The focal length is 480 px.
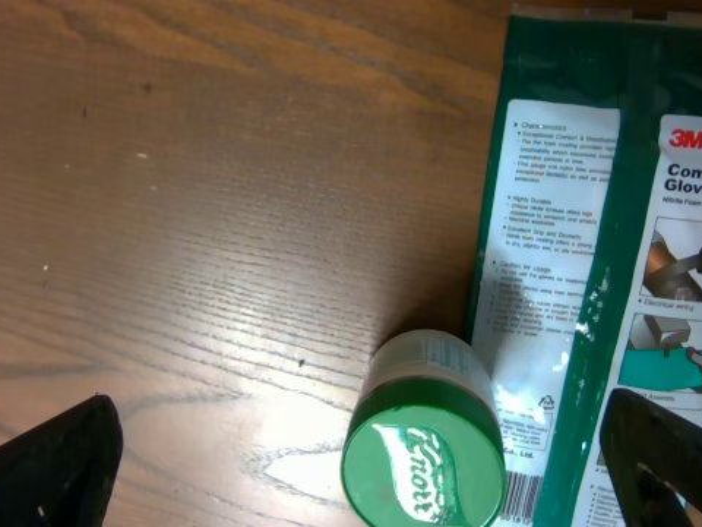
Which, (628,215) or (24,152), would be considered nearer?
(628,215)

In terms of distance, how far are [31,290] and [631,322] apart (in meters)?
0.329

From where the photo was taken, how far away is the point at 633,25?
216 mm

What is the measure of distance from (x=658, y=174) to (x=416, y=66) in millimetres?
126

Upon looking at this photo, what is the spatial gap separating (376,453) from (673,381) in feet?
0.536

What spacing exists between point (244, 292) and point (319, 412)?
8.3cm

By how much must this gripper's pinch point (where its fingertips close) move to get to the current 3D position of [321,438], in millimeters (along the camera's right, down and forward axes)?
(-18, 70, 188)

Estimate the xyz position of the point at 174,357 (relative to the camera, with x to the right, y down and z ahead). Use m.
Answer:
(-0.104, 0.055, 0.279)

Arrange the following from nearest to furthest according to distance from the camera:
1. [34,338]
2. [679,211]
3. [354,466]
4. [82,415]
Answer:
[82,415], [354,466], [679,211], [34,338]

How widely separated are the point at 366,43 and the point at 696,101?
15.6 cm

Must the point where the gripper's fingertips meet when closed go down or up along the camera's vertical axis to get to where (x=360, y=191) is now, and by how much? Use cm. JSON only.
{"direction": "up", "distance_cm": 7.2}

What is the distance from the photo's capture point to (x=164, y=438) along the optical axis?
29.1cm

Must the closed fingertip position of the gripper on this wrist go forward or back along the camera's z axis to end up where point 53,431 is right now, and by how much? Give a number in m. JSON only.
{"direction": "back", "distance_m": 0.017}

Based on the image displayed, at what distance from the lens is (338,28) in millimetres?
233

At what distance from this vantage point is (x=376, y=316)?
26.4 cm

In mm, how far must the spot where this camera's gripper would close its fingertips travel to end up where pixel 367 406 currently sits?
96

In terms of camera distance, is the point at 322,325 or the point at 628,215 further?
the point at 322,325

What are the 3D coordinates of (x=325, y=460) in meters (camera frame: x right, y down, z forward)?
(-0.015, 0.119, 0.286)

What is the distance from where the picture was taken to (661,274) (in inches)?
8.95

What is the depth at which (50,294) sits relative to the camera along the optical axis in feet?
0.907

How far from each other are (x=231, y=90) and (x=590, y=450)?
0.267m

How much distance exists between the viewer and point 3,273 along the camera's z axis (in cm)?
27.6

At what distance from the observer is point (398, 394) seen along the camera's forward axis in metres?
0.184

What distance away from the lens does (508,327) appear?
9.79 inches

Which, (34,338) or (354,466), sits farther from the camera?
(34,338)

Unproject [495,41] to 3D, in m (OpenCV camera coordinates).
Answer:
(0.070, -0.108, 0.229)

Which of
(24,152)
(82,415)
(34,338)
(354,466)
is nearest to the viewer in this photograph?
(82,415)
